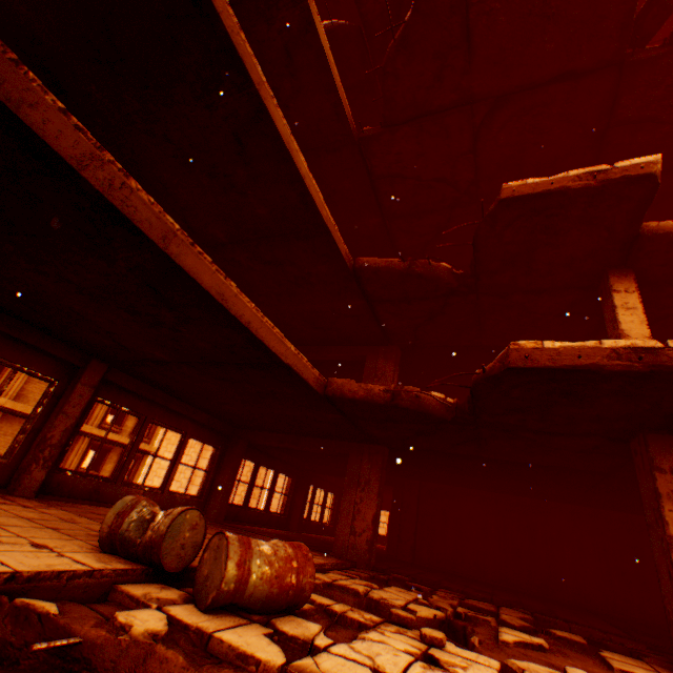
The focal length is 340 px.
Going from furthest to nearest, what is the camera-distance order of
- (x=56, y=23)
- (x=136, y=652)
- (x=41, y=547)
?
(x=56, y=23), (x=41, y=547), (x=136, y=652)

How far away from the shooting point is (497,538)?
10.9 m

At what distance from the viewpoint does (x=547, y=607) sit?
7.27m

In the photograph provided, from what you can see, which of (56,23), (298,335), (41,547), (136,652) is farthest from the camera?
(298,335)

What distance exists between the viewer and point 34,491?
6035 millimetres

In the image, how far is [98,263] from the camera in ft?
12.3

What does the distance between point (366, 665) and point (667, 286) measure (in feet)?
25.6

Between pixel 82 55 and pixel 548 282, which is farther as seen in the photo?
pixel 548 282

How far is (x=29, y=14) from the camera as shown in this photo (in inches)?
175

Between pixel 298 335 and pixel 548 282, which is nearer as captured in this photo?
pixel 548 282

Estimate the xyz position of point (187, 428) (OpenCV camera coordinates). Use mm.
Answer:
(-4125, 2551, 9328)

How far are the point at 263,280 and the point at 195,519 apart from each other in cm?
625

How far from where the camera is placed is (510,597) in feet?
24.5

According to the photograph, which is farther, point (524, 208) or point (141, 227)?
point (524, 208)

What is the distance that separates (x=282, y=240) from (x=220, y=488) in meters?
7.49

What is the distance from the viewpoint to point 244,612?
2791 millimetres

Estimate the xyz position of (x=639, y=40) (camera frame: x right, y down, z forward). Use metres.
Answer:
(5.40, -5.26, 5.98)

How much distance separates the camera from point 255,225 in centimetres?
701

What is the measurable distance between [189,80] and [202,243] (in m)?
3.58

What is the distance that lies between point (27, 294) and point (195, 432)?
5.74 m

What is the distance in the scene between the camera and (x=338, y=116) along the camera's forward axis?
769cm

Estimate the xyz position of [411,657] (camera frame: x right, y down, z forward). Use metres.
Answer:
(0.57, 2.44, 2.55)

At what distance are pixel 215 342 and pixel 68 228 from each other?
225cm
